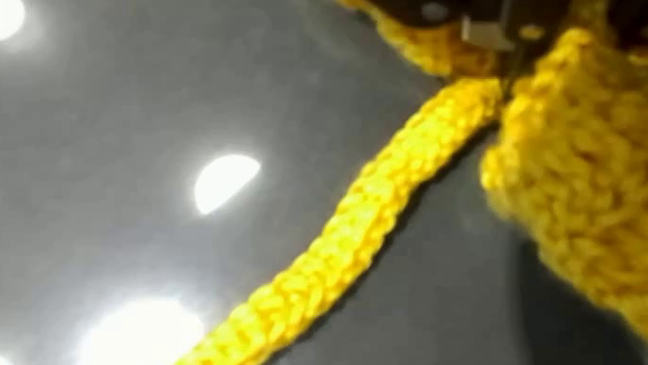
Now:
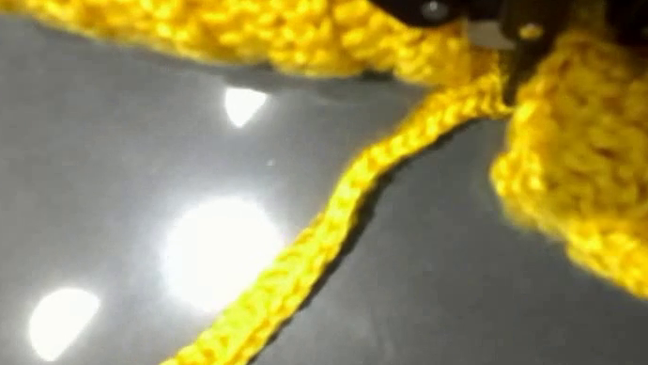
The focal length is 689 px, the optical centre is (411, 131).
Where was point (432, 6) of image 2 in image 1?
on the gripper
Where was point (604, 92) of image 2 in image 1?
moved
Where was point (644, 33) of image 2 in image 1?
on the gripper
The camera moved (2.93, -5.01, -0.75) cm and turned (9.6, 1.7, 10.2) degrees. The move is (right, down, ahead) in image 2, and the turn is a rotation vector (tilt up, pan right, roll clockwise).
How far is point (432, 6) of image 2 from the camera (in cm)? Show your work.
Match in image 1: it moves with the camera, so can't triangulate
Depth by eye ~ 11.5 cm
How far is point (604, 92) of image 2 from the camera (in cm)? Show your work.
Match in image 1: it moved, so can't triangulate
Depth by eye ~ 12.3 cm
